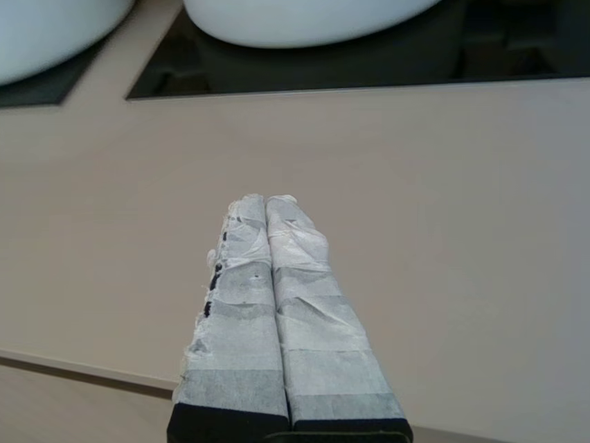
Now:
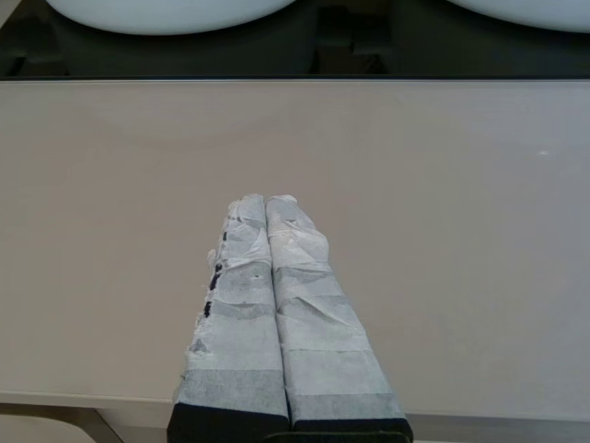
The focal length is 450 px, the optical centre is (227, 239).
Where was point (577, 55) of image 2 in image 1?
out of view
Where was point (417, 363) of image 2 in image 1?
[571, 396]
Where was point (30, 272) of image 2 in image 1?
[178, 273]
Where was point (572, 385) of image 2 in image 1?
out of view
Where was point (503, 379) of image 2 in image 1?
out of view
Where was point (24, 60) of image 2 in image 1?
[169, 76]
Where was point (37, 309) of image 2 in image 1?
[184, 306]
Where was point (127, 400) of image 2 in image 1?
hidden
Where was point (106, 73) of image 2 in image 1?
[245, 86]
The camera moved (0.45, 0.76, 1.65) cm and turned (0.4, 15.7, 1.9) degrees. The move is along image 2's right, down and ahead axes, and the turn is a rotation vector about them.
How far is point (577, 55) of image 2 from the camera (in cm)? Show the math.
In image 1: out of view, so can't triangulate
Depth ≈ 38.9 cm
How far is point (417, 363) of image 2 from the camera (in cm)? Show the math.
In image 1: (571, 396)
Lens distortion: small
Corrected for the turn = (571, 396) rotated by (-0.4, -15.7, -1.9) degrees = (411, 368)
Parallax in x = 411 - 417 = -6 px, too small to triangulate
Depth ≈ 22.8 cm
